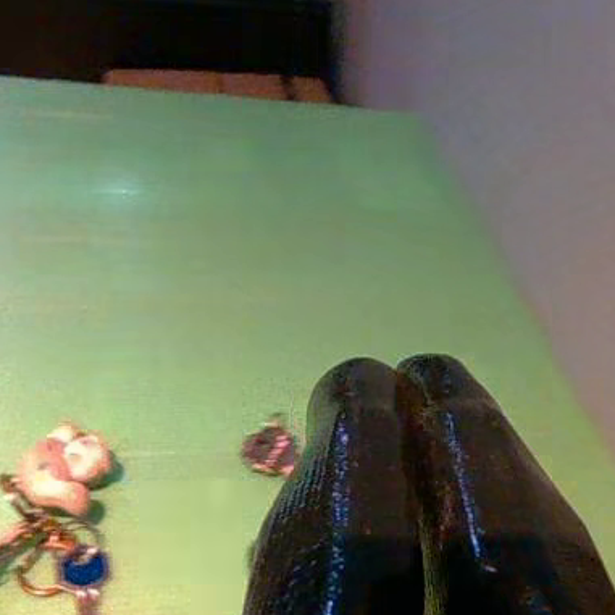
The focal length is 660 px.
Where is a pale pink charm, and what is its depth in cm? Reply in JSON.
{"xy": [66, 464], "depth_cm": 28.3}
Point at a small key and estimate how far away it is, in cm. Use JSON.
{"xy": [84, 568], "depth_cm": 25.4}
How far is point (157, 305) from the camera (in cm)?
37.5
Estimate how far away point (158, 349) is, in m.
0.349
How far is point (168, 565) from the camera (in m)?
0.260
